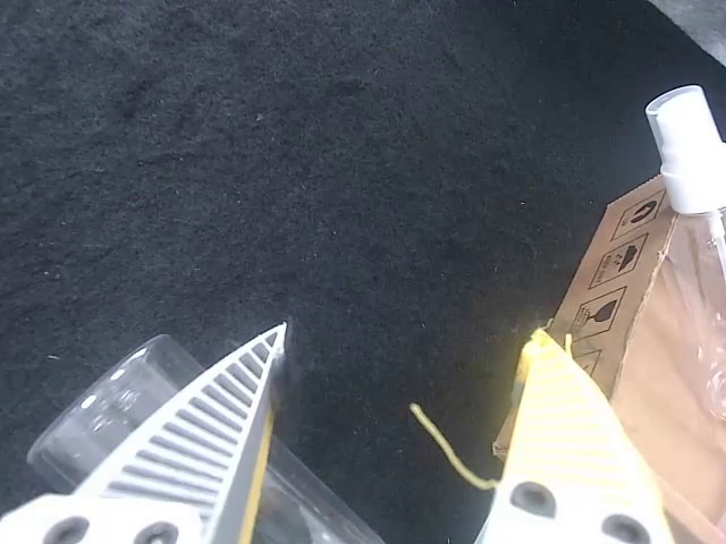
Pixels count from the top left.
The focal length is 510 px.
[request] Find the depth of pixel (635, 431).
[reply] Approx. 212 mm.
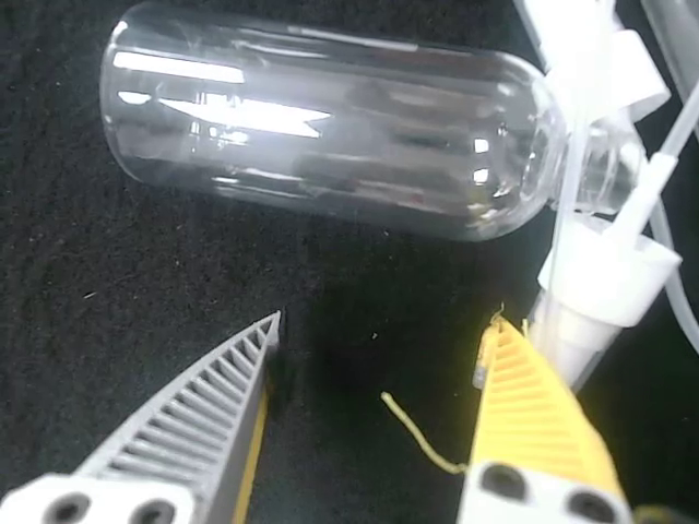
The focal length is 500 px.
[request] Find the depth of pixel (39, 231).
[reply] Approx. 154 mm.
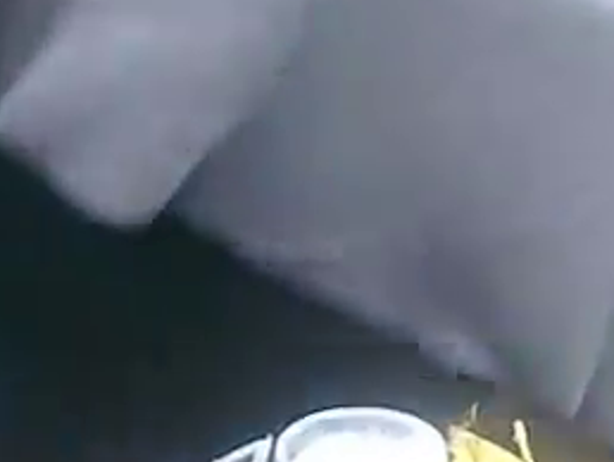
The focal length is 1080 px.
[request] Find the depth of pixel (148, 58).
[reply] Approx. 409 mm.
